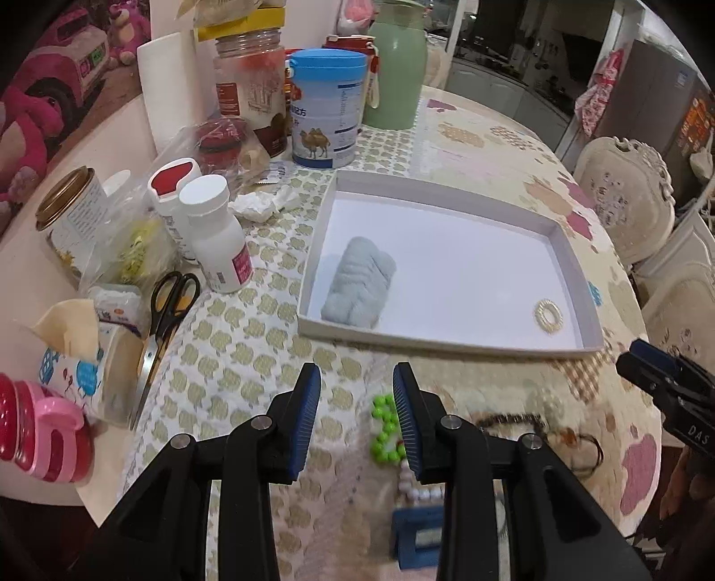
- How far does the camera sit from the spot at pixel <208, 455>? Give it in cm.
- approximately 6.5 centimeters
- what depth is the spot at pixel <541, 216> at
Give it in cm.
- approximately 32.3 centimeters
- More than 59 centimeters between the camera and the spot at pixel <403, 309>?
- no
